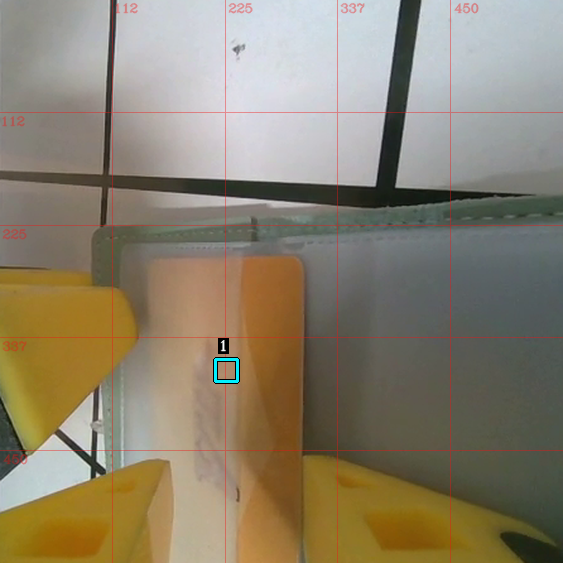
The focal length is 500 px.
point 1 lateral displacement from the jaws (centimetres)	left 0.2
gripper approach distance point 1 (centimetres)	1.9
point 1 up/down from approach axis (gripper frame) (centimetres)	up 1.2
